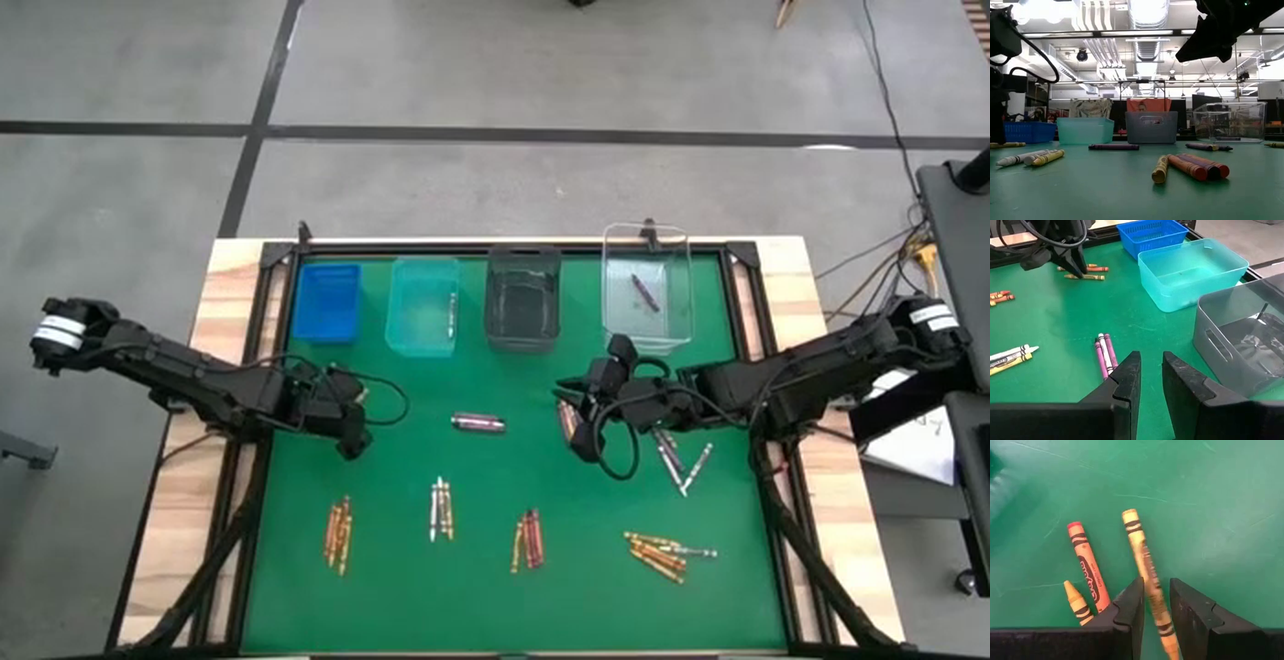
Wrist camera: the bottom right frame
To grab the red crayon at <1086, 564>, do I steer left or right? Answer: Left.
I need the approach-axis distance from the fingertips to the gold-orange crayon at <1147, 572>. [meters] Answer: Around 0.006 m.
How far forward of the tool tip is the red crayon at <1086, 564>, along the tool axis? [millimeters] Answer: Around 10 mm.
